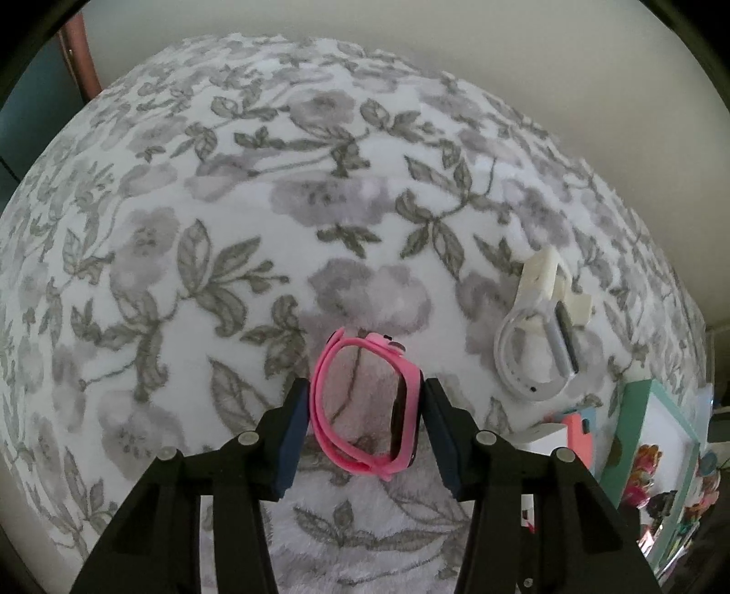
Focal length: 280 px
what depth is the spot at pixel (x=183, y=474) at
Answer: I'd estimate 58 millimeters.
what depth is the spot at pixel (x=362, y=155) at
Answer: I'd estimate 185 millimeters.
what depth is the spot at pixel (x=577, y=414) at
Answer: I'd estimate 131 millimeters.
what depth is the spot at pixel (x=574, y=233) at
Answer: I'd estimate 189 millimeters.
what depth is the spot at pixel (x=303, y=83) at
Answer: I'd estimate 213 millimeters.
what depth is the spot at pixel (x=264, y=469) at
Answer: I'd estimate 65 millimeters.
